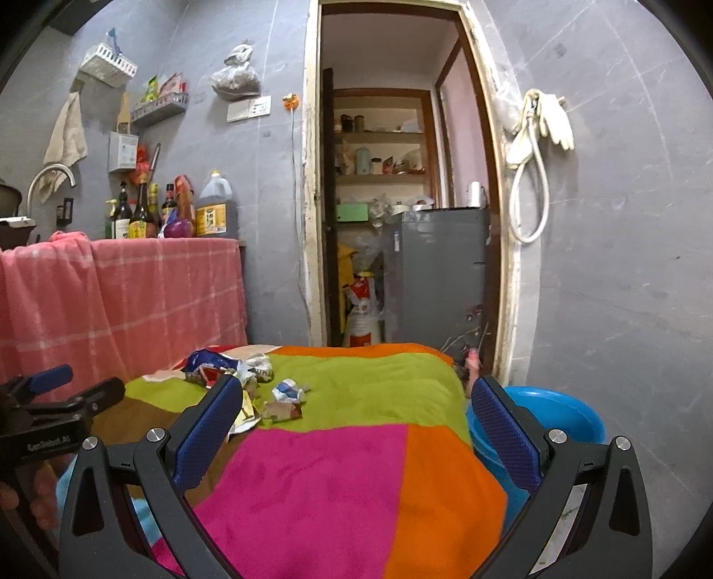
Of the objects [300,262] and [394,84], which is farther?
[394,84]

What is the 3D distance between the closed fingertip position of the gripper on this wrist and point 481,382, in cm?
5.9

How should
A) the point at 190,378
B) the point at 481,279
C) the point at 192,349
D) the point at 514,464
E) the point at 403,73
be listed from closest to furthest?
the point at 514,464
the point at 190,378
the point at 192,349
the point at 481,279
the point at 403,73

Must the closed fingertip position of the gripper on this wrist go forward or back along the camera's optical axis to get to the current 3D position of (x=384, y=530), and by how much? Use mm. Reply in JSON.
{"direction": "forward", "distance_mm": 22}

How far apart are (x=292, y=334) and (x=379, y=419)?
69.2 centimetres

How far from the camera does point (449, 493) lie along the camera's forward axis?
0.175 metres

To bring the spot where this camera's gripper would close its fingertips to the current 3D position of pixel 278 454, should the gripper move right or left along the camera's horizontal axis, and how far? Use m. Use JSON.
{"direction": "left", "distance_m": 0.076}

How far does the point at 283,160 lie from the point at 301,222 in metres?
0.228

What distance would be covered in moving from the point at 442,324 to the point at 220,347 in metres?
1.049

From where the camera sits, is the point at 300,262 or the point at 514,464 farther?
the point at 300,262

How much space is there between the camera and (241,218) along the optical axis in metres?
0.851

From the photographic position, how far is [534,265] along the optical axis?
858 millimetres

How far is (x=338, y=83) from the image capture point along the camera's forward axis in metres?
1.816

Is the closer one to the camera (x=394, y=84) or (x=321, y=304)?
(x=321, y=304)

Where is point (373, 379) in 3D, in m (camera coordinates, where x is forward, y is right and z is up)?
(0.388, 0.029, -0.121)

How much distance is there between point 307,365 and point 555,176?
0.959 metres

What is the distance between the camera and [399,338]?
1.382 metres

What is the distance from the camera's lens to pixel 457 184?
1.731 metres

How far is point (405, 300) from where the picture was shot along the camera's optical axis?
127.9 centimetres

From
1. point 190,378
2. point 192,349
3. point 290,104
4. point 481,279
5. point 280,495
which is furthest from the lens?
point 481,279

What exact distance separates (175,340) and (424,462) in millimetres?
504

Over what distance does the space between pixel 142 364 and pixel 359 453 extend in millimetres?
402

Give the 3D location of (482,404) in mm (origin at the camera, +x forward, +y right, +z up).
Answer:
(95, 51, -43)

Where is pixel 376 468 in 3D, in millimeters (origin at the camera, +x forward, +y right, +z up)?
(208, 20, -153)

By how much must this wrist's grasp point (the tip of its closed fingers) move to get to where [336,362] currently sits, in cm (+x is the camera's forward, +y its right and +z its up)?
(32.8, -3.1, -7.6)

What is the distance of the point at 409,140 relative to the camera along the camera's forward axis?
2006mm

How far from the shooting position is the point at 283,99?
30.04 inches
